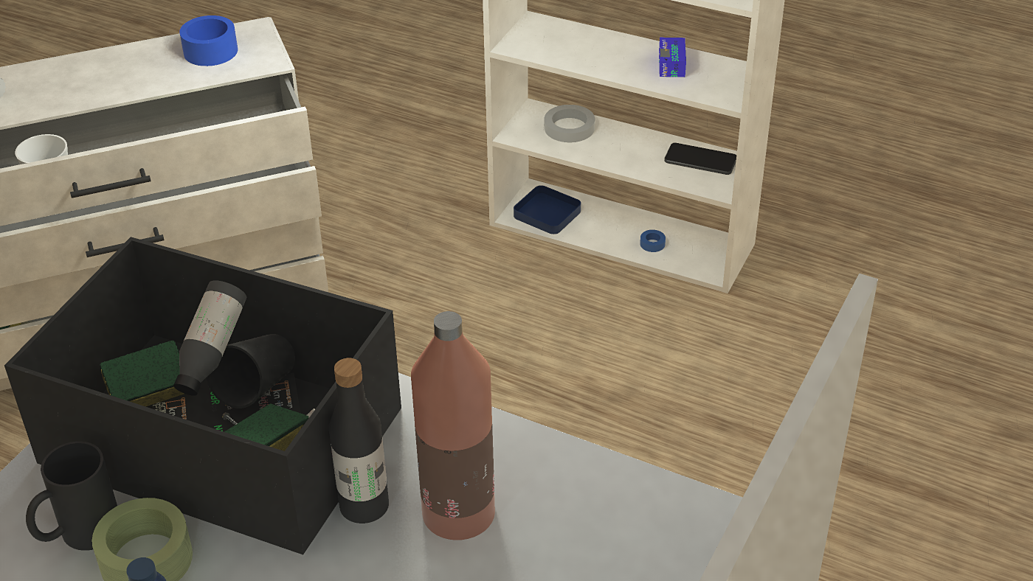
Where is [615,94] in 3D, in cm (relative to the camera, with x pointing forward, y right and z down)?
(369.6, 24.8, -49.4)

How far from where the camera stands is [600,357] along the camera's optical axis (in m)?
2.971

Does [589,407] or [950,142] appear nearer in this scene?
[589,407]

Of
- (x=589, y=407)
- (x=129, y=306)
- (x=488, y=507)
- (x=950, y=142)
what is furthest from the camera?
(x=950, y=142)

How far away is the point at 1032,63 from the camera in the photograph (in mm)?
3782

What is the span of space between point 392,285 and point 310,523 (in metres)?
1.460

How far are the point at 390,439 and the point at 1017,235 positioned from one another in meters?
1.913

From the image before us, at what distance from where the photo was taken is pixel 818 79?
3.736 meters

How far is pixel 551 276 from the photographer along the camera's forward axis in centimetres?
316.4

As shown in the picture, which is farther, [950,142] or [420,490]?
[950,142]

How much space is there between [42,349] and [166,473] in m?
0.222

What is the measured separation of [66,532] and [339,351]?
0.396 meters

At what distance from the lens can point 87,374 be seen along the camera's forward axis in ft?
6.163

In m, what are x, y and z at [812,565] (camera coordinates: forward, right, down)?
(1.716, 0.346, 0.322)

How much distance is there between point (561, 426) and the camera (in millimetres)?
2828

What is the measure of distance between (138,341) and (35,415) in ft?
0.768

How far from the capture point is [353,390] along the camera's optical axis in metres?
1.630

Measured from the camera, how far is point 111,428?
1714 millimetres

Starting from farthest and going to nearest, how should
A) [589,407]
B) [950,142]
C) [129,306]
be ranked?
[950,142], [589,407], [129,306]

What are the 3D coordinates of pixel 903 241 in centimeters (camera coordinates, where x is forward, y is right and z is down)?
(324.2, 85.6, -10.9)

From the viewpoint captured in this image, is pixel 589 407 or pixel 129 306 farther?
pixel 589 407

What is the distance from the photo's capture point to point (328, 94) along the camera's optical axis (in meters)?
3.713

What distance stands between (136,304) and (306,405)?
0.887 ft
